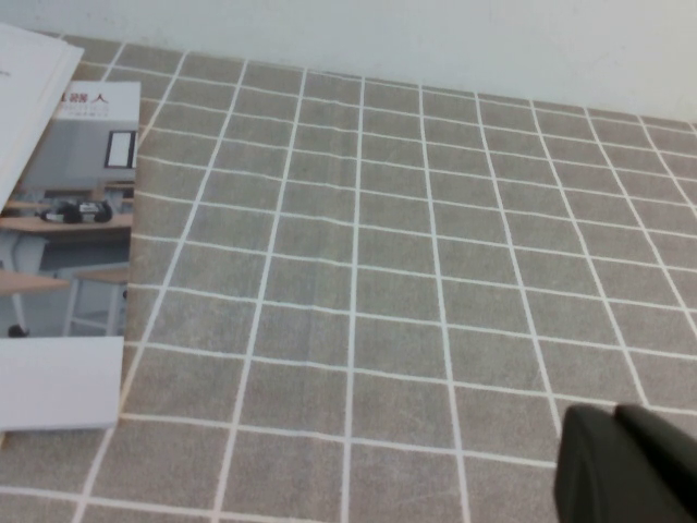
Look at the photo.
Query: Distance from the surface at (384, 454) to the surface at (502, 325)?
Result: 11.2 cm
Query: Please verify whether the lens is less than 48 cm from the surface at (68, 208).
Result: yep
Query: From the camera, how far is the surface at (597, 88)?
Result: 56.9 cm
Query: What's the depth of the surface at (384, 454) in this frame?
Result: 28.3 cm
